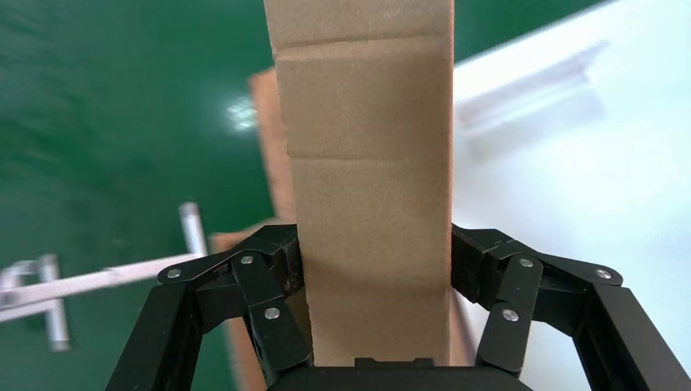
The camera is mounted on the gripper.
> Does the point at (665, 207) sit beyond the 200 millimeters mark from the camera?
yes
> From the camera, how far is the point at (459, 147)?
571 millimeters
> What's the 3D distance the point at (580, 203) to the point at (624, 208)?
53 millimeters
